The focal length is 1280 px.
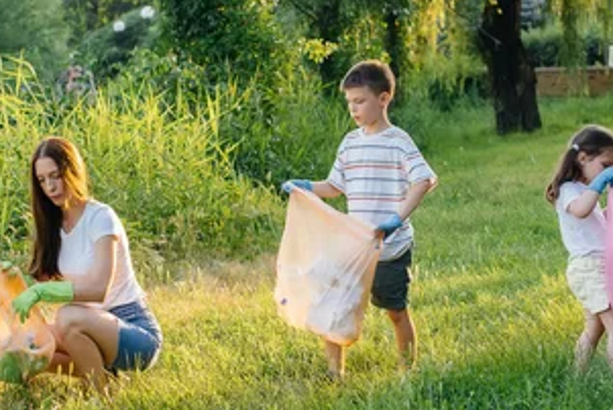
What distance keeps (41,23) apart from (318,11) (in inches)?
1269

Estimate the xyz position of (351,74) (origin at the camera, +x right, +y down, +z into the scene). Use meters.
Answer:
(0.18, -0.54, 5.26)

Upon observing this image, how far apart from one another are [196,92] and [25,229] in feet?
15.3

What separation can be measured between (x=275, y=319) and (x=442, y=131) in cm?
1319

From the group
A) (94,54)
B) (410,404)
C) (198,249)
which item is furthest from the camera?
(94,54)

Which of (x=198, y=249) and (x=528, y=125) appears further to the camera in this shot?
(x=528, y=125)

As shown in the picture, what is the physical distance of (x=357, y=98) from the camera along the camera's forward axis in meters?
5.23

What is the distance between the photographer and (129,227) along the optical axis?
8829 millimetres

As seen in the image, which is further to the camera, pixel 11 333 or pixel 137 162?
pixel 137 162

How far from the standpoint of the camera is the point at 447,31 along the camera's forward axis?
19.3 meters

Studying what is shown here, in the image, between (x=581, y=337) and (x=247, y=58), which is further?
(x=247, y=58)

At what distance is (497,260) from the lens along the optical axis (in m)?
8.25

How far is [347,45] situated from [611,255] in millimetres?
11789

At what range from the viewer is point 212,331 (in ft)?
21.2

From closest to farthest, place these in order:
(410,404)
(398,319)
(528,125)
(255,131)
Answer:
(410,404)
(398,319)
(255,131)
(528,125)

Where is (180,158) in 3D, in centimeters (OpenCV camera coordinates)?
(-98, -36, 994)

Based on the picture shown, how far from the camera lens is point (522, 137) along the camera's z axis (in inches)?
737

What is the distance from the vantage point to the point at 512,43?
19.2 m

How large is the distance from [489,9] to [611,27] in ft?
5.98

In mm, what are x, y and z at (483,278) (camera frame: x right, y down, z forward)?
(1038, 428, 7528)

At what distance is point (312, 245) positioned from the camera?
17.2 feet

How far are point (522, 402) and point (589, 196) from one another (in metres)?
0.81

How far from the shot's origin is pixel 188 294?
7.61 meters
